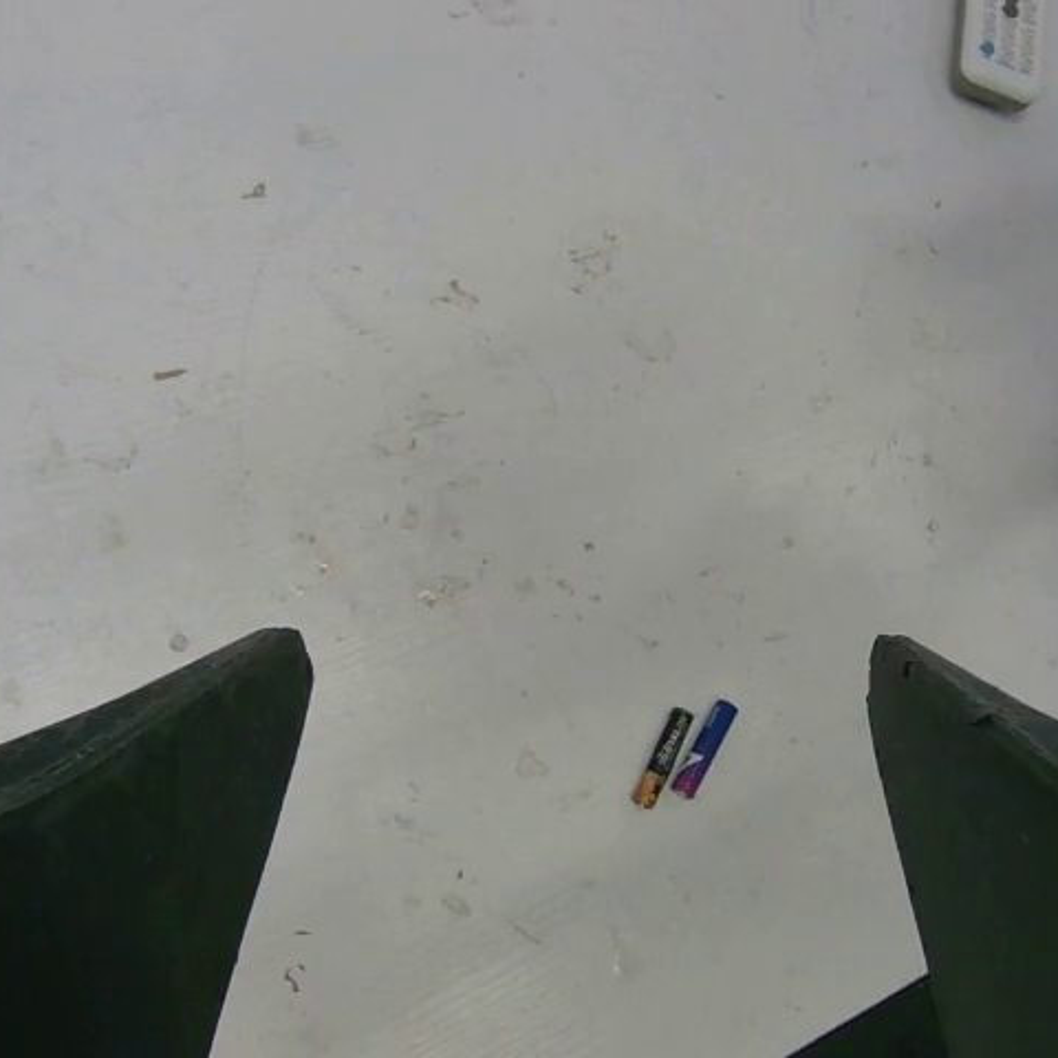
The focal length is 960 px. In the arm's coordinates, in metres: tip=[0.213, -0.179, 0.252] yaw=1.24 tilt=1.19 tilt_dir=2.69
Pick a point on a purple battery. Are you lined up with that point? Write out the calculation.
Purple battery: at (724, 710)
Going straight down, the gripper lands at: (434, 752)
Offset right in the picture ≈ 0.118 m
Offset up in the picture ≈ 0.019 m
Picture right, in the arm's axes = (cos(yaw), sin(yaw)) = (cos(1.24), sin(1.24)) = (0.325, 0.946)
Picture up, in the arm's axes = (-sin(yaw), cos(yaw)) = (-0.946, 0.325)
Move = offset right × picture right + offset up × picture up = 0.118 × (0.325, 0.946) + 0.019 × (-0.946, 0.325) = (0.020, 0.118) m
Target = tip + move = (0.213, -0.179) + (0.020, 0.118) = (0.233, -0.061) m
Distance to move = √(0.020² + 0.118²) = 0.120 m
Lined up (within 0.02 m)? 0.120 ≥ 0.02, so no
